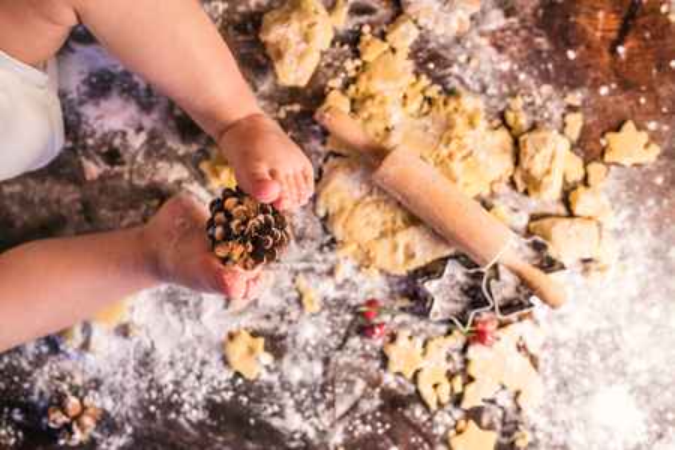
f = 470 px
Operator: Could you estimate how far the pine cone at (246, 230) is from the camera? (in metres)
Robot: 0.361 m
Operator: Could you estimate how far the wooden rolling pin is from the camera? (in metres)
Robot: 0.435 m
Operator: Could you tell me the width of the wooden rolling pin? (in metres)
Robot: 0.042 m
Operator: Planning a pinch grasp: is the pine cone at (246, 230) narrower than the 0.032 m finger gap?
Robot: no
Operator: longest dimension the wooden rolling pin
(in metres)
Robot: 0.287 m
